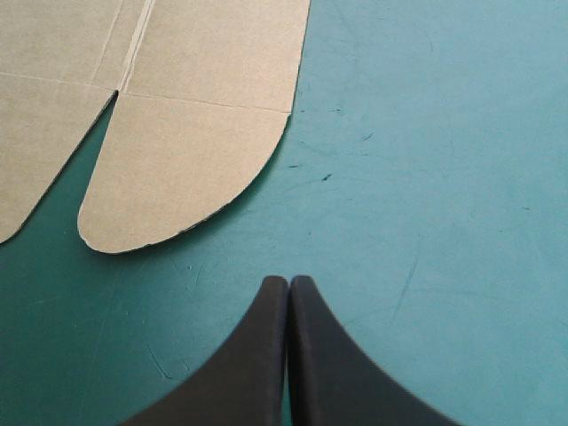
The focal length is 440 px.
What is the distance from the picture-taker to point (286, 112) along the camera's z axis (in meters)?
0.243

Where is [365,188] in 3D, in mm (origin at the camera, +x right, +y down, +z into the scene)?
(42, -2, 226)

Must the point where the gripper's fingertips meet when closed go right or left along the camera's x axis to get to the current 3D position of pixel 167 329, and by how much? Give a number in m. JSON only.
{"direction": "left", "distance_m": 0.055}

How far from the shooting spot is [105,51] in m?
0.259

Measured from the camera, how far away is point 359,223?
22.0 cm

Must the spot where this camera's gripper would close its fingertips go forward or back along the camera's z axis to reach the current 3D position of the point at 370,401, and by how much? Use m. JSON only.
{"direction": "back", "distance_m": 0.057}

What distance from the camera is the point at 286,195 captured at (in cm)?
22.6

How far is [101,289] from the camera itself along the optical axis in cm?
21.1

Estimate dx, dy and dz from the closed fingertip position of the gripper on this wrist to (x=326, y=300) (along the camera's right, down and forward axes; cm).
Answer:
(1.9, 1.9, 8.4)

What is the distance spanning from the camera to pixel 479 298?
0.672 ft

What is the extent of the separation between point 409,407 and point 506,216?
0.181 m

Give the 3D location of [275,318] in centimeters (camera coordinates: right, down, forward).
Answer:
(-0.2, 2.7, 9.4)

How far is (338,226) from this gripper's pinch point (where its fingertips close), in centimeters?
10.2

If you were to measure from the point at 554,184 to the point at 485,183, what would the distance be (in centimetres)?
3.4

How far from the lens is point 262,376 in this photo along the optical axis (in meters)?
0.072

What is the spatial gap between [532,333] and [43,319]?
22.4 centimetres

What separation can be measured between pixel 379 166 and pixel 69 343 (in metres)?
0.172

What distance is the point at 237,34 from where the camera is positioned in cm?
26.2

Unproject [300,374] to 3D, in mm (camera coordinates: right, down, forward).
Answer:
(3, 33, 80)

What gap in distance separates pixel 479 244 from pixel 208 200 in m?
0.136

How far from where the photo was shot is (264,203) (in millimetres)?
225

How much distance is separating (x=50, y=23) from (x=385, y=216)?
9.00 inches
